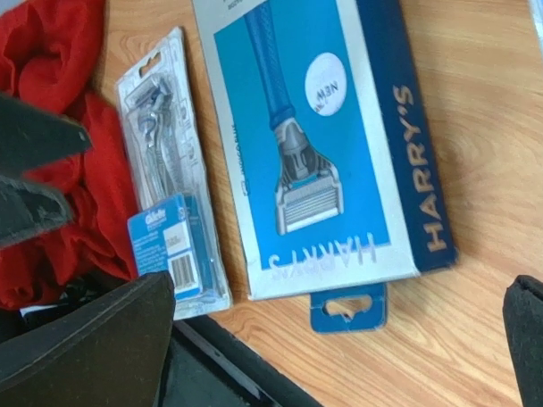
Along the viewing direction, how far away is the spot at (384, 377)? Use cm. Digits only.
29.6
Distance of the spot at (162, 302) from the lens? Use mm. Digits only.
146
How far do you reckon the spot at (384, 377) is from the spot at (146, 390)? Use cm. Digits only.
19.3
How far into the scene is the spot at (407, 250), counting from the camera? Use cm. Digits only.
23.7
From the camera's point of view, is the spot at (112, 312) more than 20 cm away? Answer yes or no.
No
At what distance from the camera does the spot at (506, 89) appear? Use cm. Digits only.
23.1
